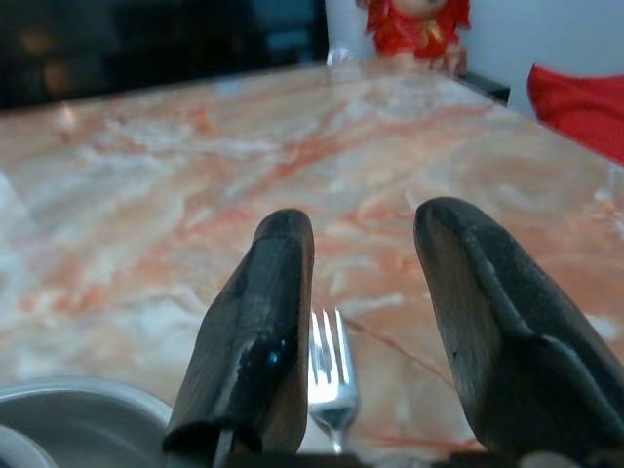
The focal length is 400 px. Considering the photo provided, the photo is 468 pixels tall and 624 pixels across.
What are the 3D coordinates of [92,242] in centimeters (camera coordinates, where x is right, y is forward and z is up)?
(-18.4, 32.7, -1.0)

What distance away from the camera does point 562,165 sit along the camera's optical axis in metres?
0.339

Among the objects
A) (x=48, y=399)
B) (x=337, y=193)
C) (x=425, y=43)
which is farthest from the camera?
(x=425, y=43)

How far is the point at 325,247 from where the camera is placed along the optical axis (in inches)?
11.11

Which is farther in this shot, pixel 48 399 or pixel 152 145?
pixel 152 145

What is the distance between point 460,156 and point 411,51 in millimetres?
923

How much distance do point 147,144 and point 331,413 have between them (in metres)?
0.454

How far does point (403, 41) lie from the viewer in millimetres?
1158

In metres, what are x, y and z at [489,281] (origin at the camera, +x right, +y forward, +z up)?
(0.029, 0.064, -0.008)

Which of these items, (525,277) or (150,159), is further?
(150,159)

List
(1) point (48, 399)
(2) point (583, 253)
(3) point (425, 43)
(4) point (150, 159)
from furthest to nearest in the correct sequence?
(3) point (425, 43) → (4) point (150, 159) → (2) point (583, 253) → (1) point (48, 399)

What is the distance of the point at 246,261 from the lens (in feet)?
0.243

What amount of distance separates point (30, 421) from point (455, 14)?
134.1 centimetres

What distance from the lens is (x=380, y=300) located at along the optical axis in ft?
0.758

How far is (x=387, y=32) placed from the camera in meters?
1.164

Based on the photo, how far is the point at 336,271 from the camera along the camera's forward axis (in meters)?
0.258

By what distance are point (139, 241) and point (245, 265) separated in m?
0.278

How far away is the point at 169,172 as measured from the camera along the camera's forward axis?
429 millimetres

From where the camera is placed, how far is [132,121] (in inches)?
24.54

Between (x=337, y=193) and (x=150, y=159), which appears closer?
(x=337, y=193)

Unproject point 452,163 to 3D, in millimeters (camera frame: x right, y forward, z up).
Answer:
(129, 366, 62)

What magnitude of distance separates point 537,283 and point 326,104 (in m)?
0.537

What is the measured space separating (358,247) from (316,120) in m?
0.283
